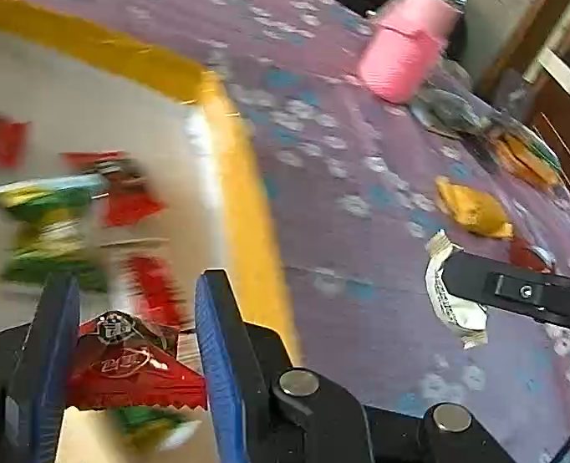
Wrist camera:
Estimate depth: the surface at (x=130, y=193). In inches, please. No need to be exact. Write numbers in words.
Ten inches

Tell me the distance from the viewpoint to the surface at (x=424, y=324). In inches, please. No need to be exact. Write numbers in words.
Fourteen inches

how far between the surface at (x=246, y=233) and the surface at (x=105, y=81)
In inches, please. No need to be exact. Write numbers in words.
Six inches

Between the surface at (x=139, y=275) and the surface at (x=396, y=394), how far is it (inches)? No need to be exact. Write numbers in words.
Seven inches

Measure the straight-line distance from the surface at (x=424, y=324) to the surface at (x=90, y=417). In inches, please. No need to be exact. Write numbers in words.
Ten inches

